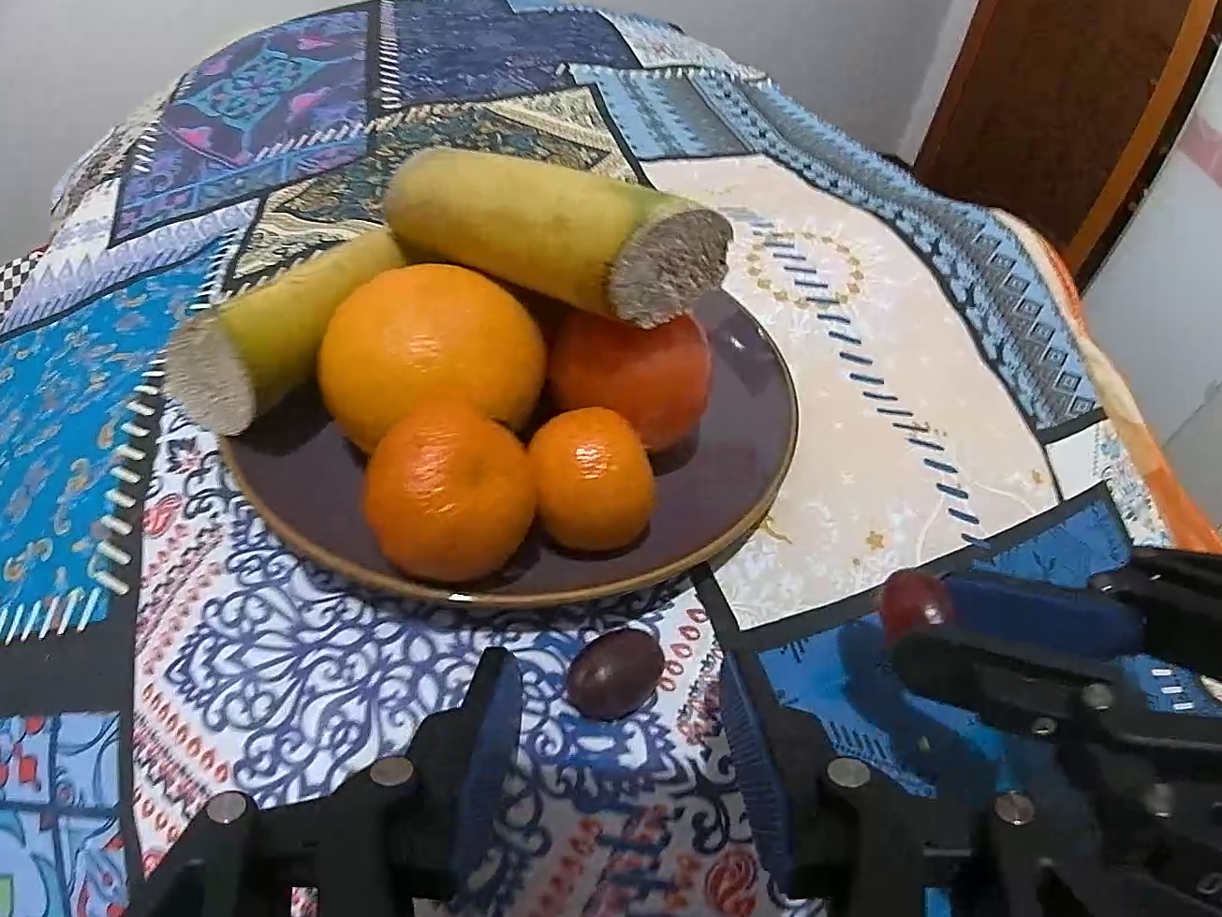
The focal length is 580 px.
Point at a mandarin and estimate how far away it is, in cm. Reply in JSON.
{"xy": [447, 497], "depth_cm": 11.0}
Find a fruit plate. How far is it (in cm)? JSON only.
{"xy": [296, 467], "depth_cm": 14.2}
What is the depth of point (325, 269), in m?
0.147
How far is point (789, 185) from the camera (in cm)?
29.1
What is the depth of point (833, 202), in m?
0.270
